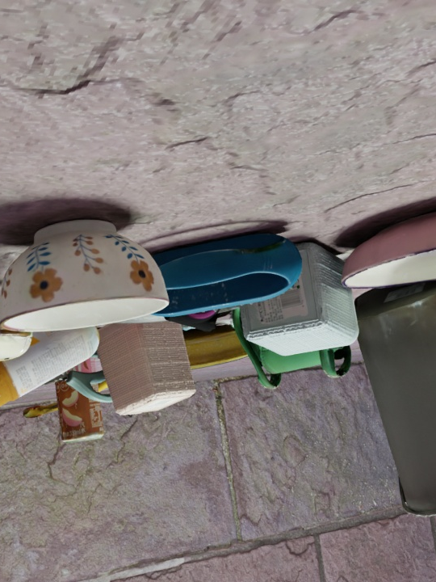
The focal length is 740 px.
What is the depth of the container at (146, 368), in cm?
93.4
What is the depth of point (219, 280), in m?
0.566
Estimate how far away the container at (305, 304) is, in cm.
69.7
